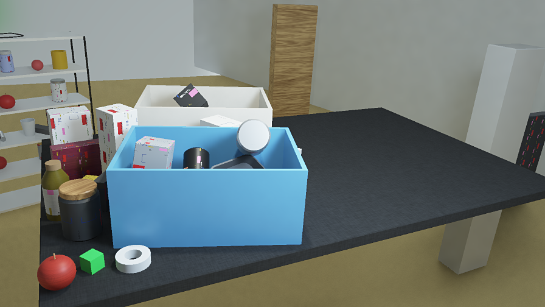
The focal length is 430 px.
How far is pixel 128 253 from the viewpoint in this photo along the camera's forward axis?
0.82m

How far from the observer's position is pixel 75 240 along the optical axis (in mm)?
867

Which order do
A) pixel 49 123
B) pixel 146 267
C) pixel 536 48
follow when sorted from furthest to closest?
pixel 536 48, pixel 49 123, pixel 146 267

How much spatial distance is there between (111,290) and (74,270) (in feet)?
0.24

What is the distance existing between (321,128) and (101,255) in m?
1.01

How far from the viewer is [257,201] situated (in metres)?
0.86

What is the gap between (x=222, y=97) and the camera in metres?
1.45

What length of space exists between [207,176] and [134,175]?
0.439ft

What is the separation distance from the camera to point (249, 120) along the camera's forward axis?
942 millimetres

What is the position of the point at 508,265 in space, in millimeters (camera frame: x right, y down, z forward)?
(1151, 548, 2111)

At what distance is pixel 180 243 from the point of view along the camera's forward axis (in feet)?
2.87

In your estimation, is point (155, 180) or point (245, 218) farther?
point (245, 218)

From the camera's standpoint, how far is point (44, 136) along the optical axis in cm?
238.1

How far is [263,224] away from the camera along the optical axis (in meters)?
0.88

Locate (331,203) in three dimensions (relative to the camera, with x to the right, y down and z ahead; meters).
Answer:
(0.149, 0.124, 1.086)

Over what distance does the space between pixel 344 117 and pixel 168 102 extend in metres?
0.72

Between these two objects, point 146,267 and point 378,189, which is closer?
point 146,267
